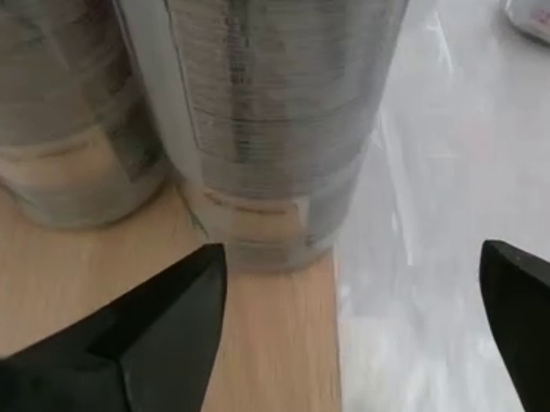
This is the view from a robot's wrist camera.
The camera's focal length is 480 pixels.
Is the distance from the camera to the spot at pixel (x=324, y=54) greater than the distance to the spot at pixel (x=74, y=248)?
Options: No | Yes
No
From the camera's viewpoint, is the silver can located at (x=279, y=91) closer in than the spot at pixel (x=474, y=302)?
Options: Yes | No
Yes
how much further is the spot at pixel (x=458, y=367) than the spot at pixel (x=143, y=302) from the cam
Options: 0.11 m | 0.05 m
0.11 m
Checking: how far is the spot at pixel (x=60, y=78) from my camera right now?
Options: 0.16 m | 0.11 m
0.11 m
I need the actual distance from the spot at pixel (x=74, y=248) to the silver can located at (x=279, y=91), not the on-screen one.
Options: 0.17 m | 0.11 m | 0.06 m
0.11 m
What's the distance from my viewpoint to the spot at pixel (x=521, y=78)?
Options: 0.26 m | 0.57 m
0.26 m
